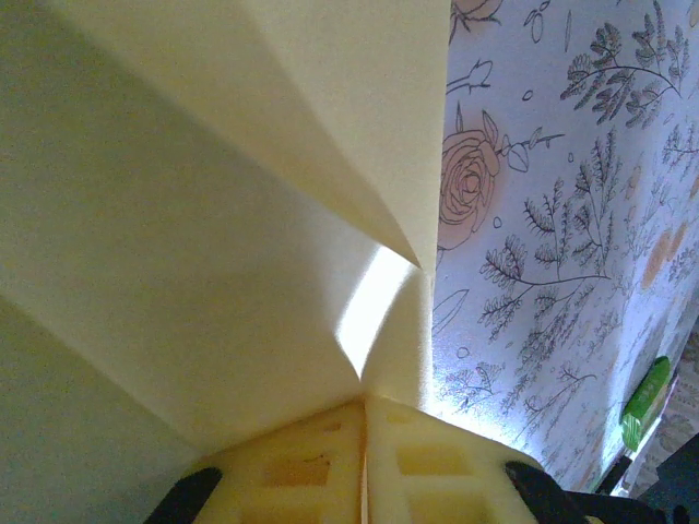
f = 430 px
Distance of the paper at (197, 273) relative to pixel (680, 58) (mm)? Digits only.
193

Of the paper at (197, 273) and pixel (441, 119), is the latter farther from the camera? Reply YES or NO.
YES

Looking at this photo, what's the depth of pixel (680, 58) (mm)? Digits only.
158

